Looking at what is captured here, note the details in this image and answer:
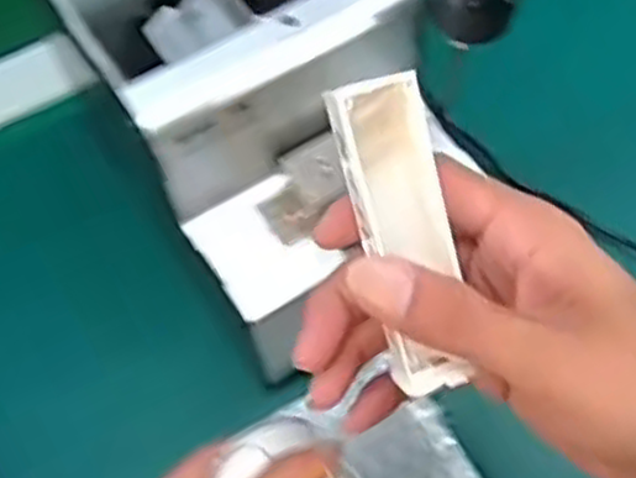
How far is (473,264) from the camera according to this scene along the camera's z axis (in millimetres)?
307

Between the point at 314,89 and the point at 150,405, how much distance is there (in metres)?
0.24

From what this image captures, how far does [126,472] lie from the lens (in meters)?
0.52

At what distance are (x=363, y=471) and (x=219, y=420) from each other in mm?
147

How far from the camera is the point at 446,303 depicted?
0.891ft

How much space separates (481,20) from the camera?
13.02 inches

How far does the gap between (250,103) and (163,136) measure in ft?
0.12

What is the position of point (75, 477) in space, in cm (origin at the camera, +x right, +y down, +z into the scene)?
(-13.3, 13.3, 50.9)

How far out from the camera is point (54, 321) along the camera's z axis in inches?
20.79

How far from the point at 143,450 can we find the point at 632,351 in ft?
1.10

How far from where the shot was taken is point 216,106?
346 millimetres

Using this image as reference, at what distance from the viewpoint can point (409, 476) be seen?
1.337 ft

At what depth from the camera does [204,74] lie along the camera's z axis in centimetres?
35.0

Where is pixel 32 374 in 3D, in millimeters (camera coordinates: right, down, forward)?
(-158, 76, 518)

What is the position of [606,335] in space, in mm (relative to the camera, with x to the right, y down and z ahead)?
(87, 29, 265)

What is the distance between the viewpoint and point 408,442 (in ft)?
1.36

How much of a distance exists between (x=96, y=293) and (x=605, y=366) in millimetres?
347
